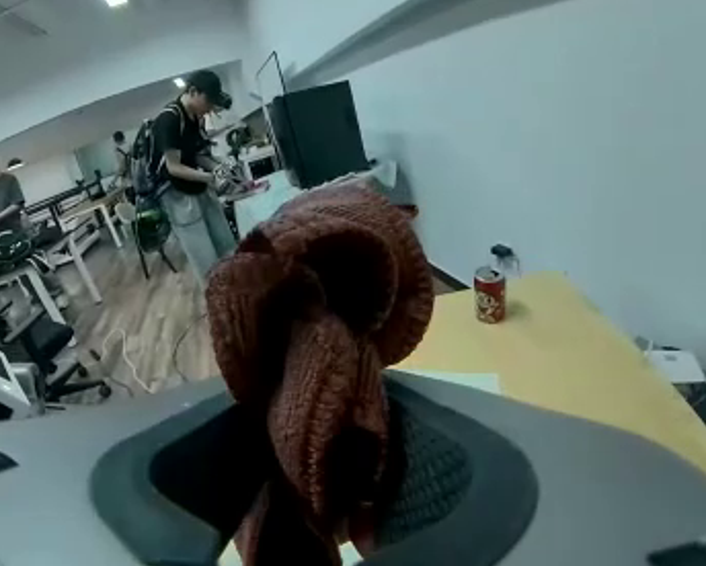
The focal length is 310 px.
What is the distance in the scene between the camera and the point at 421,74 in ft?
4.212

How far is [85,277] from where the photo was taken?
244.5 cm

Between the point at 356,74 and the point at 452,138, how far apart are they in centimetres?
101.0

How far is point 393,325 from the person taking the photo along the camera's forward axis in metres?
0.103

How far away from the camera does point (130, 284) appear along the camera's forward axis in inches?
109.18

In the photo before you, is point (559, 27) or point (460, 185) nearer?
point (559, 27)

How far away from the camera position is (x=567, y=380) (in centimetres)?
40.5

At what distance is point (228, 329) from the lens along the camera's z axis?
7.9 cm

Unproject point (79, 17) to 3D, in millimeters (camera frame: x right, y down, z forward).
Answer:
(-3693, -3398, 2233)

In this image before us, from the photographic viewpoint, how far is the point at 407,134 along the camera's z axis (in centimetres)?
161.3

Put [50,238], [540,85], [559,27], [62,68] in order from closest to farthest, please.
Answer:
[559,27]
[540,85]
[50,238]
[62,68]

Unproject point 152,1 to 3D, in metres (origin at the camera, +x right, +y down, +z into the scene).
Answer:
(-2.727, -3.758, 2.605)

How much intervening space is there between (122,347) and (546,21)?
285.9 cm

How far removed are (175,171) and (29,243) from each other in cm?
156.9

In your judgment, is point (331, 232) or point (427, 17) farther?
point (427, 17)

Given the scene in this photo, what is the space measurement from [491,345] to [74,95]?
5.216 m

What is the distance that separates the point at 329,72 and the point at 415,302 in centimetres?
264.5

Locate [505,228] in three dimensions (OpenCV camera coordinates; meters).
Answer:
(0.656, -0.212, 1.261)

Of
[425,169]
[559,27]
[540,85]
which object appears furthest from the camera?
[425,169]

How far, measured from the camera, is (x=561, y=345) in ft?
1.495

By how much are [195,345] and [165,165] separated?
3.669ft

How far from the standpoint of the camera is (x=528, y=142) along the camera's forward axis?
96.8 centimetres

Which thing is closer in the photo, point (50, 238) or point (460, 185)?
point (460, 185)
